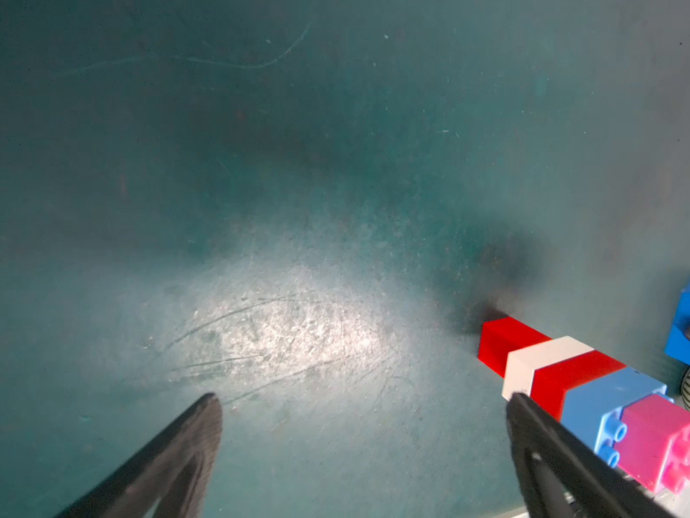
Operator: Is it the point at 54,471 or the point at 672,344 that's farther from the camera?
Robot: My answer is the point at 672,344.
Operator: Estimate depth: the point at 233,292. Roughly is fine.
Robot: It's 15 centimetres away.
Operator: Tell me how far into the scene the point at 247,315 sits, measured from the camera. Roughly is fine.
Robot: Estimated at 16 centimetres.
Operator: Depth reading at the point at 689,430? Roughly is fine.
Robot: Around 14 centimetres.
